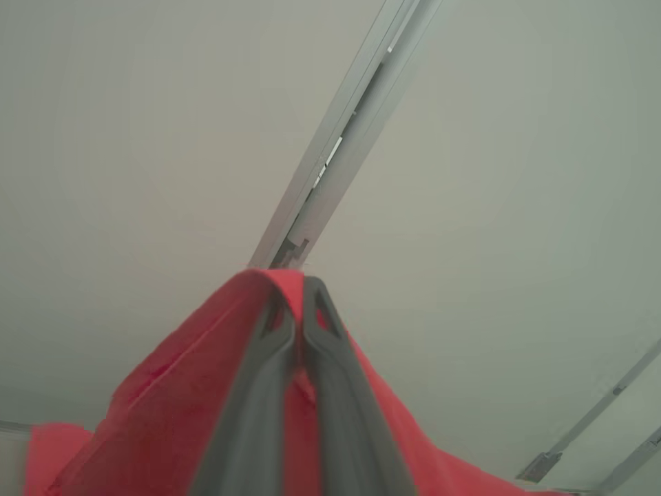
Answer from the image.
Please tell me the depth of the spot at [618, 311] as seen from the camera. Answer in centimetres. It's 76.7 cm away.
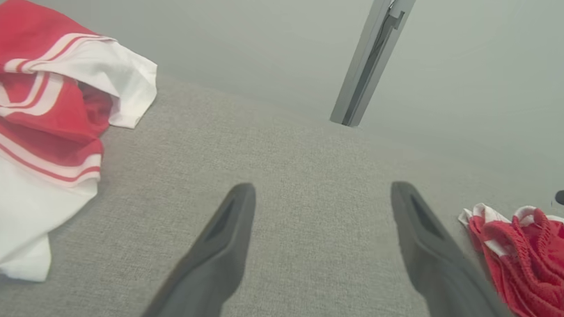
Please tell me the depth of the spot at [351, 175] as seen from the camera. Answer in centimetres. It's 35.0 cm away.
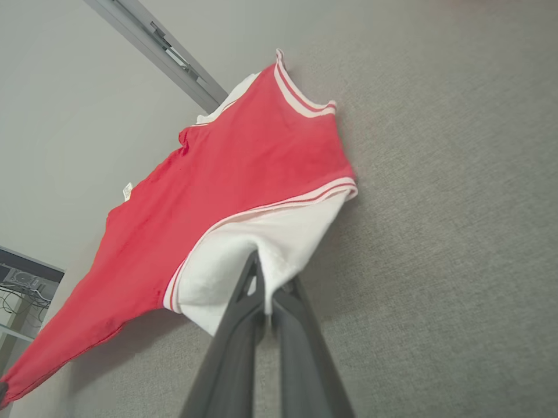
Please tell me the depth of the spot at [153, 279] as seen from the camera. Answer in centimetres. It's 25.9 cm away.
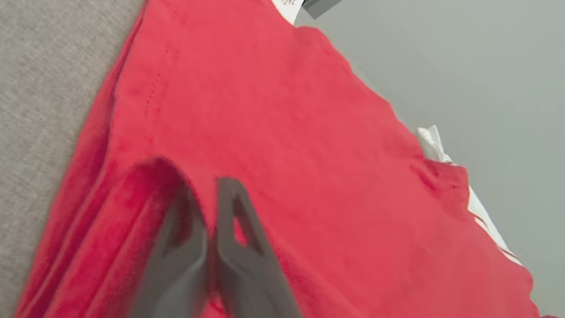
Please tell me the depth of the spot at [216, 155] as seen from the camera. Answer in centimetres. It's 14.8 cm away.
